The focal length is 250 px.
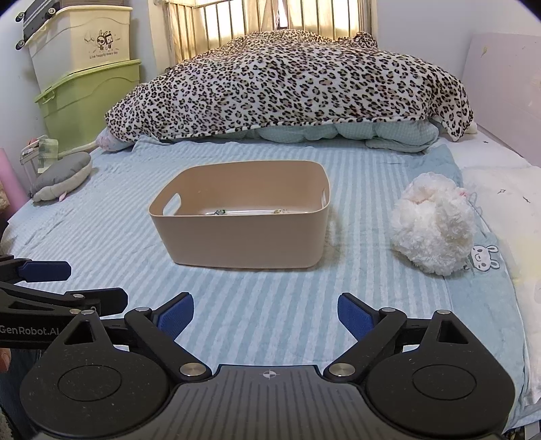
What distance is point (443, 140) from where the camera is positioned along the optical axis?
0.703 meters

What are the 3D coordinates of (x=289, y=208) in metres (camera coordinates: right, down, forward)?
(0.041, -0.061, 0.537)

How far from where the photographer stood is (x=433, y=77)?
565mm

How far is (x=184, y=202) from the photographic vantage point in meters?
0.505

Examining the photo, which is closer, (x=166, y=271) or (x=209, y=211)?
(x=166, y=271)

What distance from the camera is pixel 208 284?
39.5cm

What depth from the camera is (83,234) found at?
520 millimetres

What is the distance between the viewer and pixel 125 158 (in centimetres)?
88.7

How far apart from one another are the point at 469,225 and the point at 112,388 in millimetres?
423

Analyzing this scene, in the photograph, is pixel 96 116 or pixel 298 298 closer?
pixel 298 298

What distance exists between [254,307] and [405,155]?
0.736 m

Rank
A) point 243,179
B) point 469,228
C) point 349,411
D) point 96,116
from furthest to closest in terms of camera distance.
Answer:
1. point 96,116
2. point 243,179
3. point 469,228
4. point 349,411

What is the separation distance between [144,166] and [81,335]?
2.928 ft

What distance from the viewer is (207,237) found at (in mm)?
369

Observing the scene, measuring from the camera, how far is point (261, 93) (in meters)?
0.766

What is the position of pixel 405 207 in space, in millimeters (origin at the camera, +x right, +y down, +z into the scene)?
(230, -50, 383)

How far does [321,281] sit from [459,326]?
0.320 m

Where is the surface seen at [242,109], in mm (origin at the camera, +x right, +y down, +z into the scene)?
(-98, -459, 818)

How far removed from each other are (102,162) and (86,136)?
1.127 ft

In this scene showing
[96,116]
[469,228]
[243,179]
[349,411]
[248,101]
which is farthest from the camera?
[96,116]

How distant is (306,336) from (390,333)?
26.2 cm

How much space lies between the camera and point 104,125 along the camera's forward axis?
44.24 inches

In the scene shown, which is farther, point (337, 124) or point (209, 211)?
point (337, 124)
